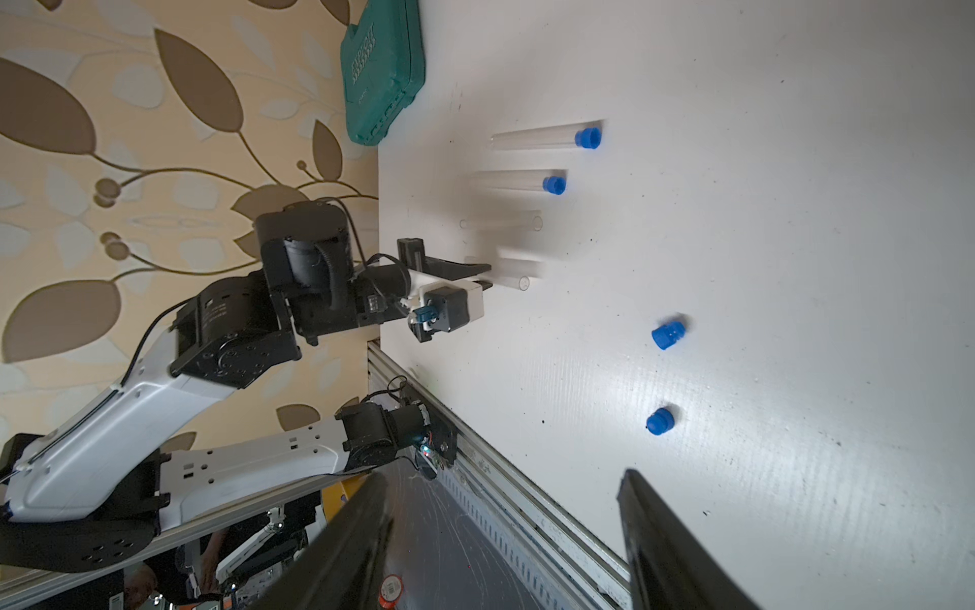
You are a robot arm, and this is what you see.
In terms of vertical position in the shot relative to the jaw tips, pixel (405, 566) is further down.
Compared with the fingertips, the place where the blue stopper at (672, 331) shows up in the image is higher.
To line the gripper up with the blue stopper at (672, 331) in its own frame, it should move 130 millimeters to the right and 47 millimeters down.
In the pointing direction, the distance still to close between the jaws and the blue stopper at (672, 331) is 157 millimeters.
